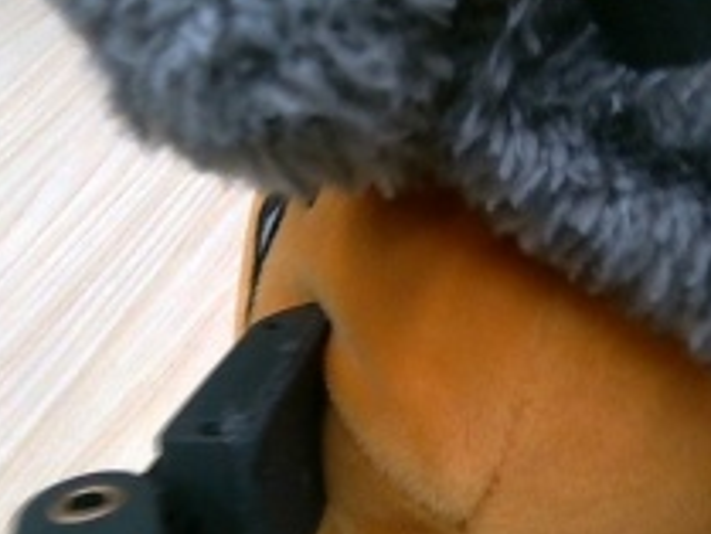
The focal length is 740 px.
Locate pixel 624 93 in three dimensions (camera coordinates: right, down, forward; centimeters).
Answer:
(2.7, -1.7, 7.1)

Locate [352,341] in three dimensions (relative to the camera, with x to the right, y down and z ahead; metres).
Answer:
(0.000, 0.008, 0.083)

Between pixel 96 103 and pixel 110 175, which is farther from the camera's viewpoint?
pixel 96 103

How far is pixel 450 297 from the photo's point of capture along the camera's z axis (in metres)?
0.076

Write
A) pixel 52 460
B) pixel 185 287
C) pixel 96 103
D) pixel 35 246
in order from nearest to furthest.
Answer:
pixel 52 460, pixel 185 287, pixel 35 246, pixel 96 103

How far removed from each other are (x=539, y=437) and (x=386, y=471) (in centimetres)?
1.7

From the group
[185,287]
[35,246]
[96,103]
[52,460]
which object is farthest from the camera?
[96,103]

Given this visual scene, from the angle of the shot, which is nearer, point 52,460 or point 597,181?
point 597,181

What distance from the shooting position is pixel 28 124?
366 millimetres

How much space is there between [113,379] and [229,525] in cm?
18.2

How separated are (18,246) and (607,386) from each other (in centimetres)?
27.8

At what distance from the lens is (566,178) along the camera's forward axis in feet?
0.231

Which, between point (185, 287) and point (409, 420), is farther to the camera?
point (185, 287)

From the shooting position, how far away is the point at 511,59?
7.0 cm

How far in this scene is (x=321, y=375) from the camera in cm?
8.7

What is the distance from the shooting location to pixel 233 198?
0.936 ft

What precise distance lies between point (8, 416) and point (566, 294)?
217 millimetres

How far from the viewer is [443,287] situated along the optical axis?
0.077 meters

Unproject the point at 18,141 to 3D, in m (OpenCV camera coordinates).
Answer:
(-0.144, -0.054, 0.358)

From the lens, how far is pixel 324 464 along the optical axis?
8.7 centimetres

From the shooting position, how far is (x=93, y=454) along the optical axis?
22.3cm
